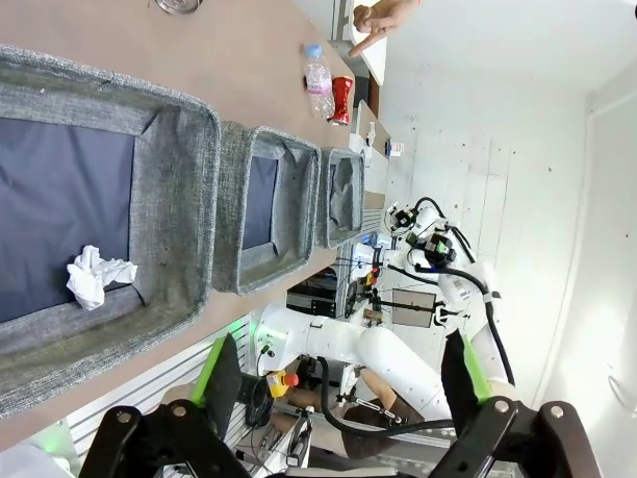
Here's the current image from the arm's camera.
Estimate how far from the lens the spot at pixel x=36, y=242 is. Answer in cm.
Estimated at 25.4 cm.
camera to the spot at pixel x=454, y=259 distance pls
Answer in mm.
It's 1066 mm away.
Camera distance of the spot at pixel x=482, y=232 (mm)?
That's 3250 mm.
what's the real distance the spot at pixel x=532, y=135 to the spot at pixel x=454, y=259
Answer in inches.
My estimate is 105.7 in.
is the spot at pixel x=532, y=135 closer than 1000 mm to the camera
No
